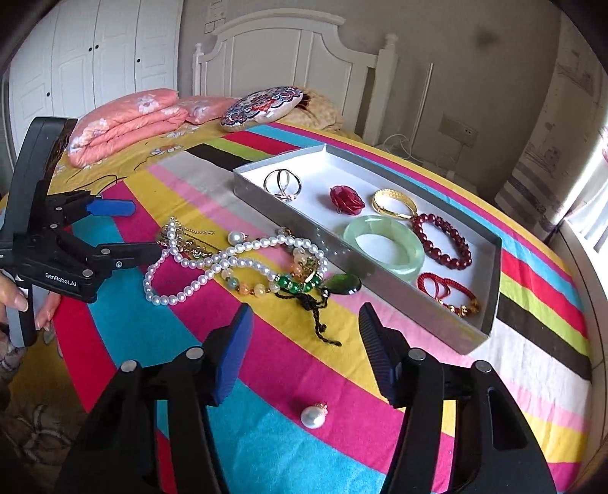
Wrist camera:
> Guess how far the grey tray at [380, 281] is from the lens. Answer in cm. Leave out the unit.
17.1
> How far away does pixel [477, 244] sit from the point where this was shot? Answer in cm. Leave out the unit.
23.9
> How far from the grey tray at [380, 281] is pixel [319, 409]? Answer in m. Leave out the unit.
0.102
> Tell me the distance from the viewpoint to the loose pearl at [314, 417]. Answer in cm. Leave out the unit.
10.4
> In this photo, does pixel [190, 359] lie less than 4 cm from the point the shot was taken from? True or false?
False.
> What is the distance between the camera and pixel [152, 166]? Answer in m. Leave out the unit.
0.318
